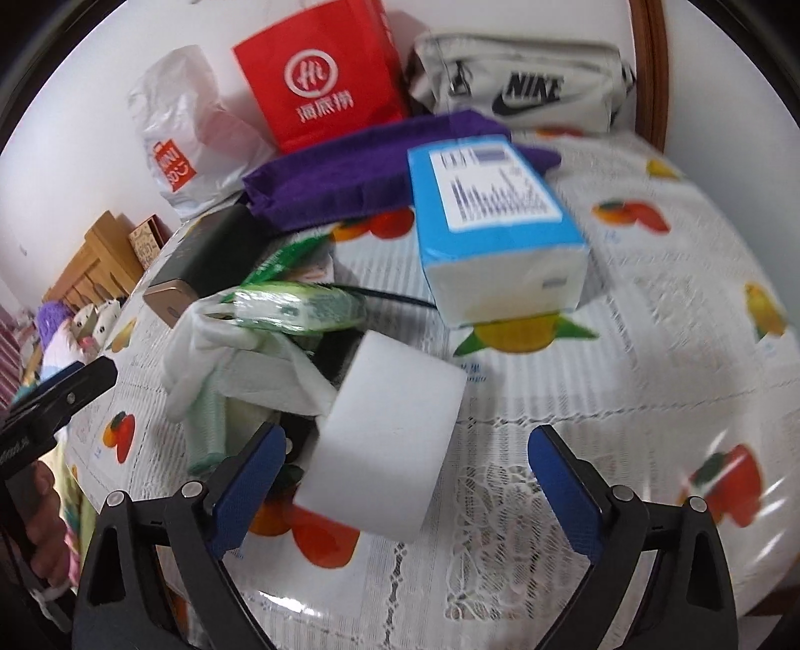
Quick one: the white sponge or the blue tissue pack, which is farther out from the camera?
The blue tissue pack.
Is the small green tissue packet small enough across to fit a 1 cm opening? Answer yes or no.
No.
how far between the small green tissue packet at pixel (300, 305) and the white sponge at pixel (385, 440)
Around 7.3 cm.
